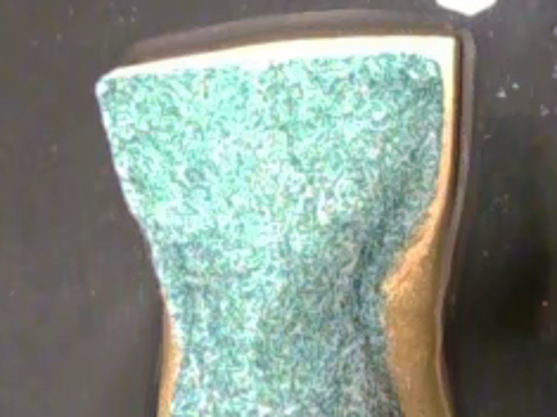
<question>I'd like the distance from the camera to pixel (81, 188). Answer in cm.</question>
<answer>The depth is 15.5 cm.</answer>
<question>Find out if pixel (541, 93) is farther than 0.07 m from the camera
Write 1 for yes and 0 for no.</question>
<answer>1</answer>
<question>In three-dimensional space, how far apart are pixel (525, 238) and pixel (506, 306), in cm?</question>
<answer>Roughly 1.3 cm.</answer>
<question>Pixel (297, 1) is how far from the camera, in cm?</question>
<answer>That's 14.4 cm.</answer>
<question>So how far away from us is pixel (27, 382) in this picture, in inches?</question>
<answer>Maybe 6.3 in.</answer>
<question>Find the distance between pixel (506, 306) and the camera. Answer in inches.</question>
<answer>Roughly 5.4 in.</answer>
